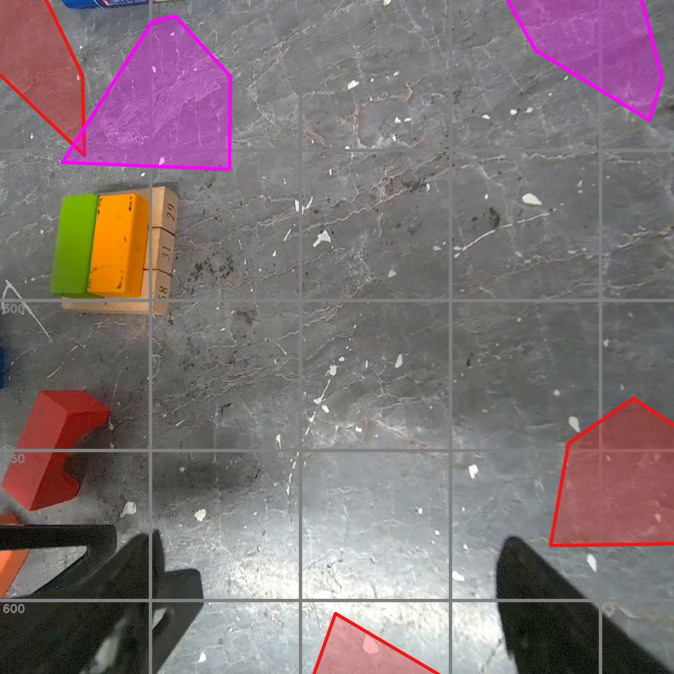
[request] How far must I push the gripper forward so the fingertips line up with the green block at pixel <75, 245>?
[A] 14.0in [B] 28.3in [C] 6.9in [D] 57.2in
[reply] [C]
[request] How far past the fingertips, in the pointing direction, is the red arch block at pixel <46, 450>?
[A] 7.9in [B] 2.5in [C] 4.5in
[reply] [C]
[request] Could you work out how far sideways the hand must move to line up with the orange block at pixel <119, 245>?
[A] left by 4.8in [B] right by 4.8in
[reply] [A]
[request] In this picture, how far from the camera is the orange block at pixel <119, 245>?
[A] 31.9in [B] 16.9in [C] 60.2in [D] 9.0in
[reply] [D]
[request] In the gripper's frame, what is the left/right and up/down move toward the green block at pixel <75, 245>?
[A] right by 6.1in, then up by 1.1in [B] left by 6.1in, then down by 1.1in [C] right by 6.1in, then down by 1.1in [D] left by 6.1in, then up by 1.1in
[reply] [D]
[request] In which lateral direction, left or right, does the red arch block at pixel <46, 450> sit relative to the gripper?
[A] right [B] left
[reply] [B]
